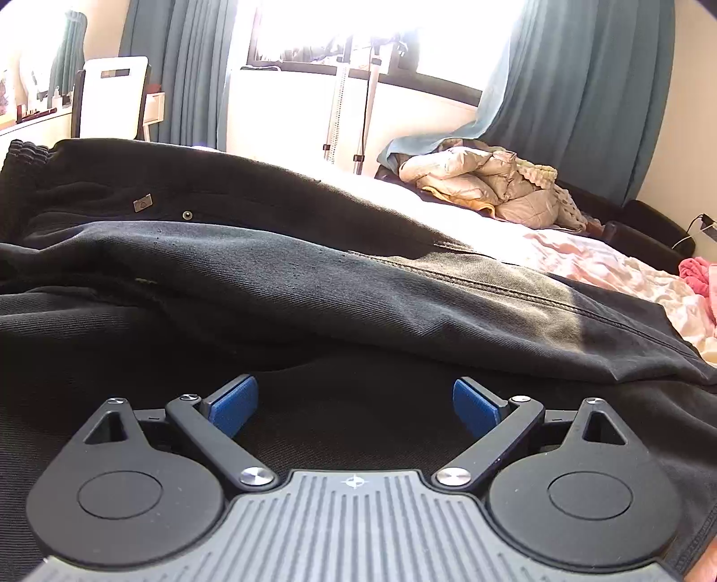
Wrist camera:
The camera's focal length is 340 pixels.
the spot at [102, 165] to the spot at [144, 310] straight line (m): 0.222
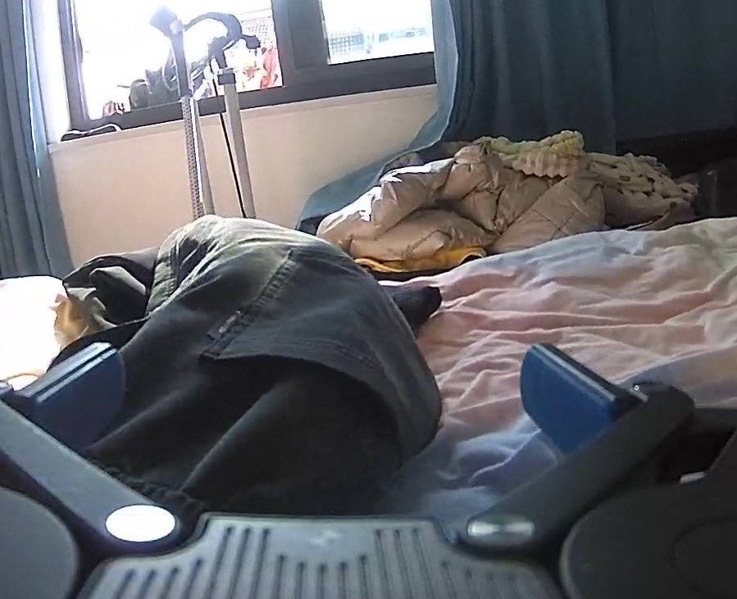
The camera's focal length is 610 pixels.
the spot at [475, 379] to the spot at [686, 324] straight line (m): 0.196
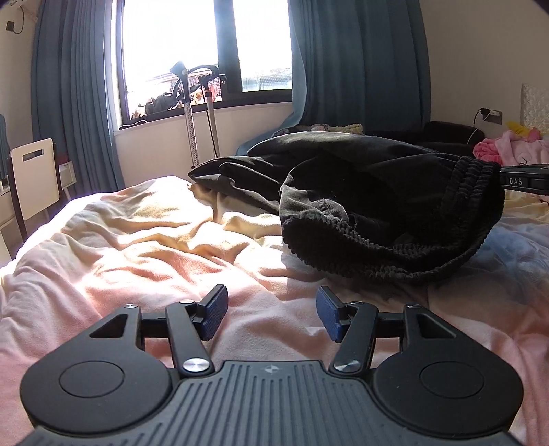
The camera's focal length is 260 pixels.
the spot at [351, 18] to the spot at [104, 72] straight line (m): 1.701
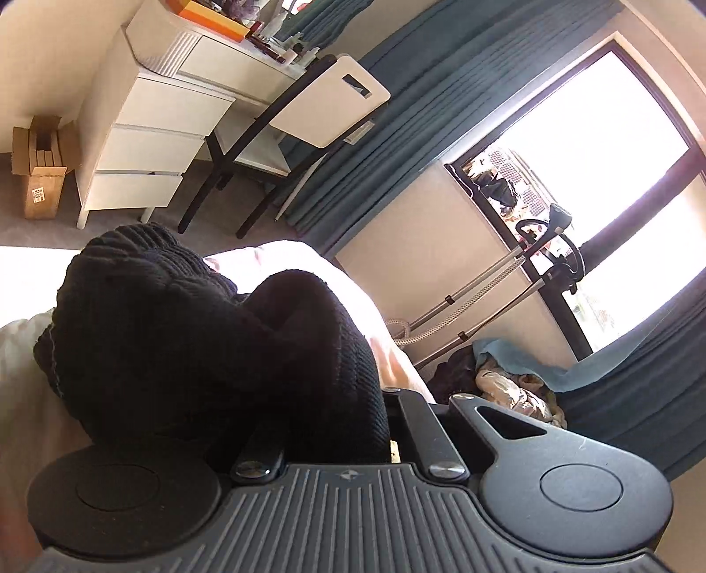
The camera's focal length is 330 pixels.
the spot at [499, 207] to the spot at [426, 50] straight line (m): 0.918
